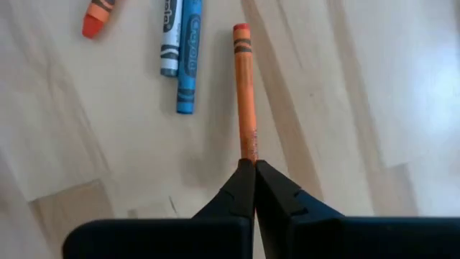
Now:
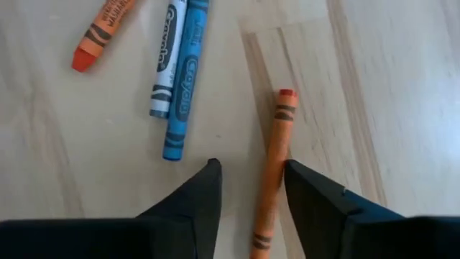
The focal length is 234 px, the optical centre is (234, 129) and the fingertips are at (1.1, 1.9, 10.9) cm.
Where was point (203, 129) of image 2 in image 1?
[210, 82]
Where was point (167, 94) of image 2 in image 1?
[175, 53]
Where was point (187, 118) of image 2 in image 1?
[196, 73]
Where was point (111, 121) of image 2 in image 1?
[125, 85]
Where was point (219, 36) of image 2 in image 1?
out of view
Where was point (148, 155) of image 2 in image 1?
[162, 112]
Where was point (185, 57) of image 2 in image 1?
[188, 17]
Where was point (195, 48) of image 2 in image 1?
[196, 6]
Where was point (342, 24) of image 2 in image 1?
out of view
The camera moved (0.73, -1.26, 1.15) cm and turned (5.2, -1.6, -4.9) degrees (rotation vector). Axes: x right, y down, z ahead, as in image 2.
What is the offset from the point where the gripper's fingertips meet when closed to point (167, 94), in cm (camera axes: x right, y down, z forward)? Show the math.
In image 1: (175, 53)
Lens distortion: small
Without the rotation = (175, 53) rotated by (-5.2, 1.6, 4.9) degrees = (189, 72)
Parallax in x = 189 - 167 = 22 px
Pixels from centre = 189 - 234 = -45 px
Depth = (focal length × move right - pixels from centre × move ahead) / parallax = (234 × 0.73 - (-45) × 1.15) / 22 = (170.82 - (-51.75)) / 22 = 222.57 / 22 = 10.1 cm
Right of the camera = (x - centre x) × depth / focal length = (167 - 234) × 10.1 / 234 = -2.9 cm
Down from the camera = (y - centre y) × depth / focal length = (94 - 129) × 10.1 / 234 = -1.5 cm
Offset = (right, down, depth) - fingertips = (-2.9, -1.5, 10.1) - (1.1, 1.9, 10.9) = (-4.0, -3.4, -0.8) cm
If I closed now, would that point be between the fingertips? no
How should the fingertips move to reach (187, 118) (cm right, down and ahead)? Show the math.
In image 1: (196, 73)
Lens distortion: small
Without the rotation = (196, 73) rotated by (-5.2, 1.6, 4.9) degrees = (207, 93)
Parallax in y = 93 - 118 = -25 px
Pixels from centre = 93 - 129 = -36 px
Depth = (focal length × move down - pixels from centre × move ahead) / parallax = (234 × (-1.26) - (-36) × 1.15) / (-25) = (-294.84 - (-41.4)) / (-25) = -253.44 / (-25) = 10.1 cm
Right of the camera = (x - centre x) × depth / focal length = (187 - 234) × 10.1 / 234 = -2.0 cm
Down from the camera = (y - centre y) × depth / focal length = (118 - 129) × 10.1 / 234 = -0.5 cm
Offset = (right, down, depth) - fingertips = (-2.0, -0.5, 10.1) - (1.1, 1.9, 10.9) = (-3.1, -2.4, -0.8) cm
If I closed now, would that point be between the fingertips? no
